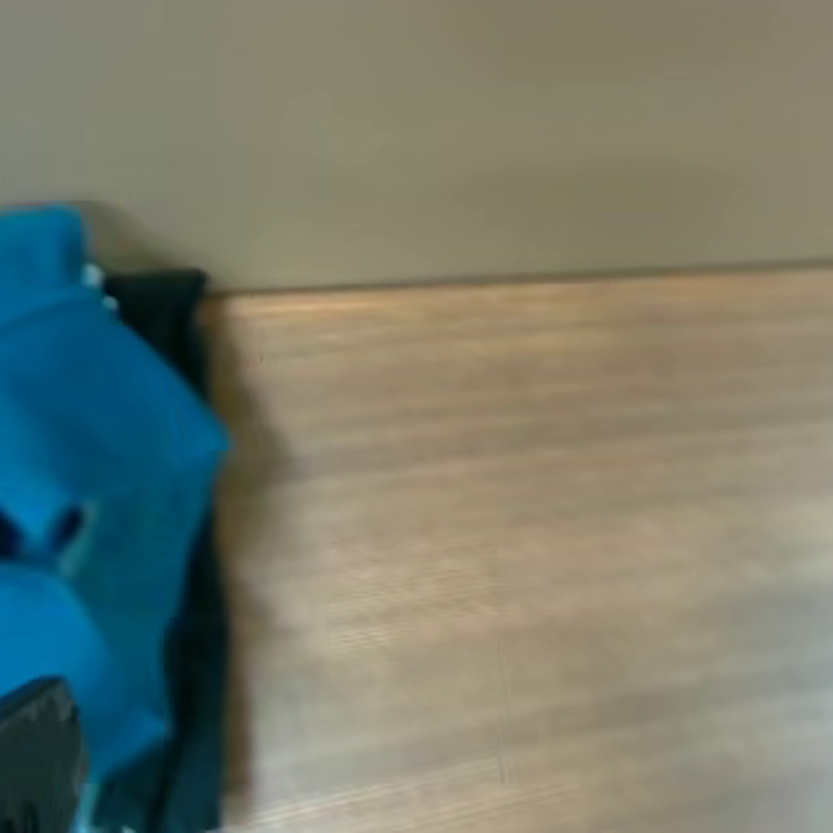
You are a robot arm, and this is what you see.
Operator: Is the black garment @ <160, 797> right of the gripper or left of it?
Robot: Left.
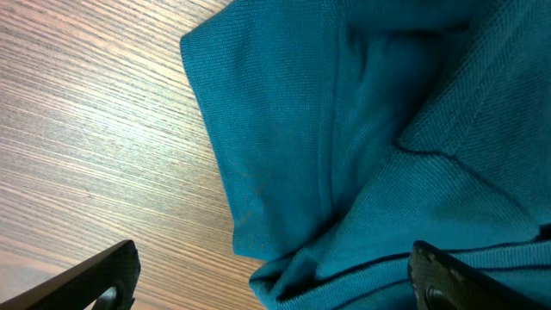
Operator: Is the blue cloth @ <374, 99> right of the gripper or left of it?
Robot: Right.
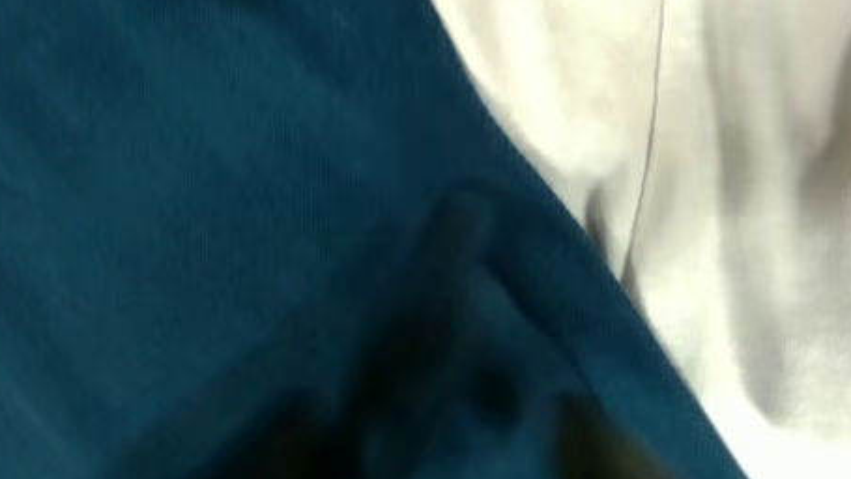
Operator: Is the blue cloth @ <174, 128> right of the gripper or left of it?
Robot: Left.
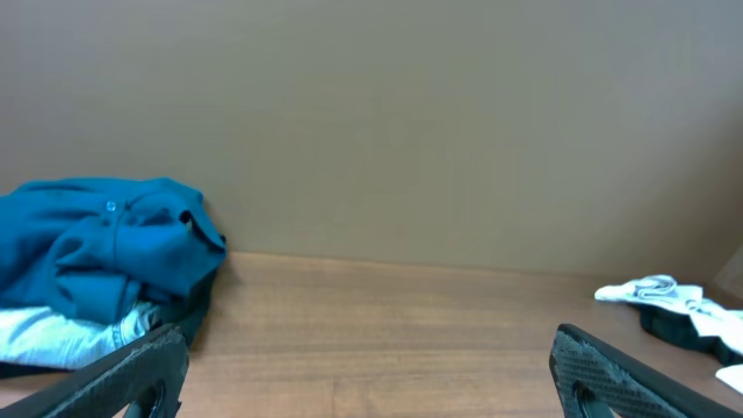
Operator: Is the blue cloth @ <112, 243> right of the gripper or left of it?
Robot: Left.
